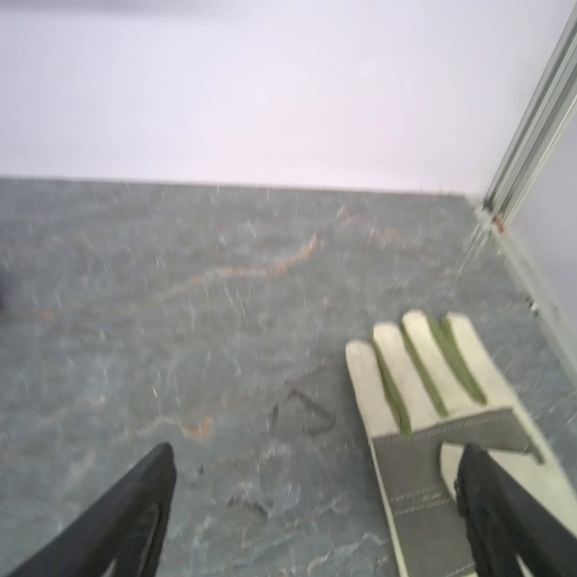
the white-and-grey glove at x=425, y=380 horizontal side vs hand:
right
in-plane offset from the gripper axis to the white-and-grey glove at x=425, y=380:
9.3 centimeters right and 9.7 centimeters down
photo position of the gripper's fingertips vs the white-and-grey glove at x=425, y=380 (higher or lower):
lower
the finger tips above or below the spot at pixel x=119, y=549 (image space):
above
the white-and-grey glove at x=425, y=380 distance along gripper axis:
14.3 centimeters
